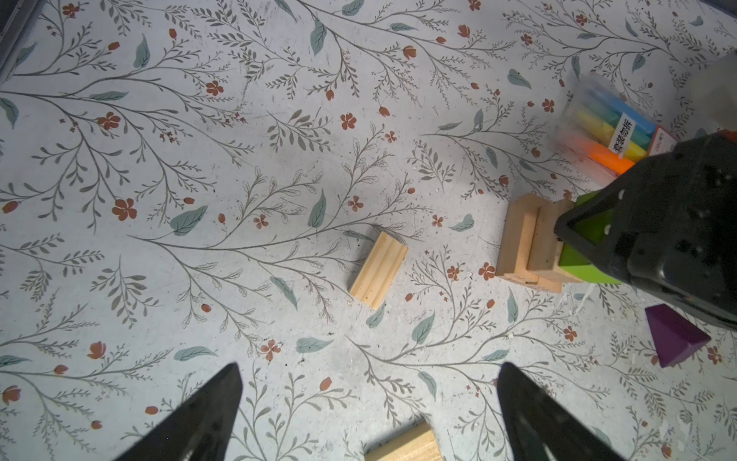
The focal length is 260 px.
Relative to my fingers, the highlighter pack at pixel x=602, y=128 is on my right.
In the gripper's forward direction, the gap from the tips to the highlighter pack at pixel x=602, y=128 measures 23.8 cm.
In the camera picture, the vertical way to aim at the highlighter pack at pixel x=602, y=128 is up.
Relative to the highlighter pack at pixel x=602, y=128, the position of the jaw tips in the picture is lower.
